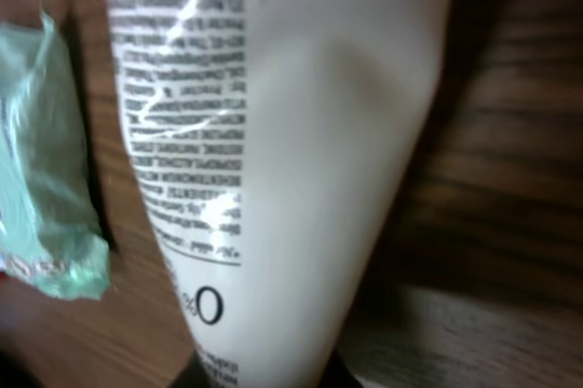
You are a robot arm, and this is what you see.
gap between jaw tips and the tube (inches)?
=> about 2.7 inches
